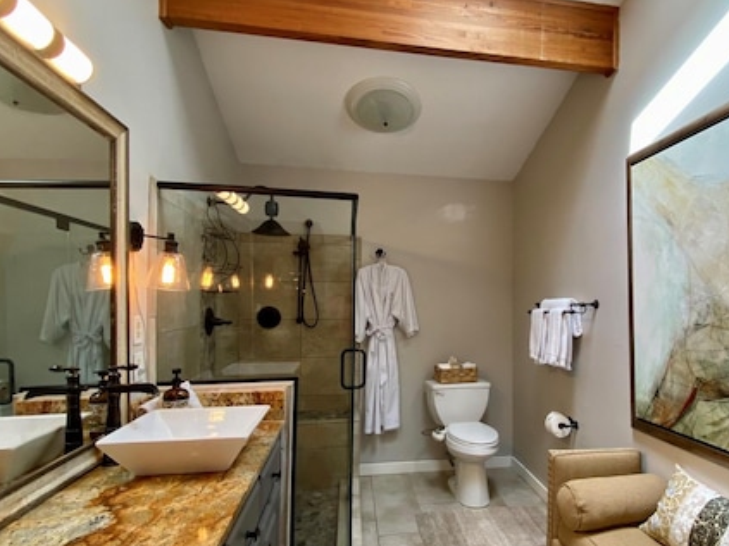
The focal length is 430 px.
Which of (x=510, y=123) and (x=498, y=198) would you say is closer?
(x=510, y=123)

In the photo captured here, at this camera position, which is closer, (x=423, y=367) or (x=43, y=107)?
(x=43, y=107)

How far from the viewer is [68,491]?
1.32m

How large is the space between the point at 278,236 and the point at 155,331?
44.6 inches

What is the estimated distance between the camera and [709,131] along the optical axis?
59.0 inches

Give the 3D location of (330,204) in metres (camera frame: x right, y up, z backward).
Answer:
(-0.18, 0.42, -2.79)

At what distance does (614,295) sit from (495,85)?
1540 millimetres

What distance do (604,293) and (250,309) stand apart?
2234 millimetres

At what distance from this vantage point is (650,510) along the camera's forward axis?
1.57 metres

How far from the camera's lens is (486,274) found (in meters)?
3.57

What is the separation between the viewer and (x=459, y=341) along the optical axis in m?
3.52

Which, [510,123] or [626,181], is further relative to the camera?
[510,123]

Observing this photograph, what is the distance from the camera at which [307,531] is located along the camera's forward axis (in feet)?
7.52

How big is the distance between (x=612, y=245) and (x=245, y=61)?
233 cm

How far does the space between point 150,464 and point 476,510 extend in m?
2.17

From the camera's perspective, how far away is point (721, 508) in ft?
4.17

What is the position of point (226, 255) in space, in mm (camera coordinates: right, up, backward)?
(-829, 97, -2930)

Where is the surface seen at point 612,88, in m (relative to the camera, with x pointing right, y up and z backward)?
(1.36, 1.00, -2.21)

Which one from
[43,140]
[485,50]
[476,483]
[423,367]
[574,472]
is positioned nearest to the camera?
[43,140]

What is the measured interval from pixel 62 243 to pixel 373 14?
1.70 m

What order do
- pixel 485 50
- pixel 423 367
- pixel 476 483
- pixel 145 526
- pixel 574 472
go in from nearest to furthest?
pixel 145 526, pixel 574 472, pixel 485 50, pixel 476 483, pixel 423 367

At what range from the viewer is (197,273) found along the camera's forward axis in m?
2.62

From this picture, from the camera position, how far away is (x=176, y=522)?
109 centimetres
